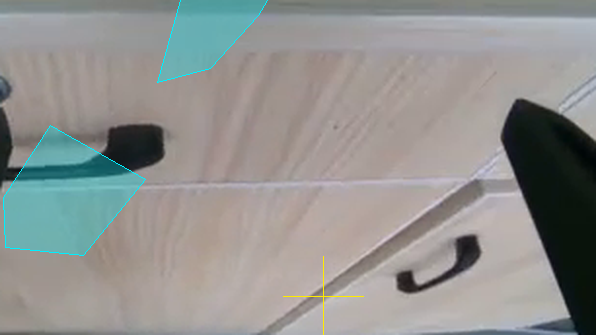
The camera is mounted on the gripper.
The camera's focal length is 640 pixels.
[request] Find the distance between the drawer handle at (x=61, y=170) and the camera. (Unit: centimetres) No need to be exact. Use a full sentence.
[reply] The camera is separated from the drawer handle at (x=61, y=170) by 22cm.
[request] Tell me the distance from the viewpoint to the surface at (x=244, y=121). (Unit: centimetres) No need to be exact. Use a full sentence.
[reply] In camera coordinates, the surface at (x=244, y=121) has a depth of 22cm.
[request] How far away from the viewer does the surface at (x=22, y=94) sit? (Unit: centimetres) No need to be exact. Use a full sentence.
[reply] The estimated depth of the surface at (x=22, y=94) from the camera is 18cm.
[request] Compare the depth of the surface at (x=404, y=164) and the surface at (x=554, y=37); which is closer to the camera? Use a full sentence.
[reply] Between the surface at (x=404, y=164) and the surface at (x=554, y=37), the one that comes first in depth is the surface at (x=554, y=37).
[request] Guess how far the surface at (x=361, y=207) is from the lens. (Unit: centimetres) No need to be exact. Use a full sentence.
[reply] Looking through the camera, the surface at (x=361, y=207) is about 34cm away.
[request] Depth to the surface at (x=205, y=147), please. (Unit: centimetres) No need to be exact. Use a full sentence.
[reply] The surface at (x=205, y=147) lies at roughly 24cm from the camera.
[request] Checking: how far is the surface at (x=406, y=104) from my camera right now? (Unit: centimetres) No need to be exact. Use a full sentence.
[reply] In camera coordinates, the surface at (x=406, y=104) has a depth of 23cm.
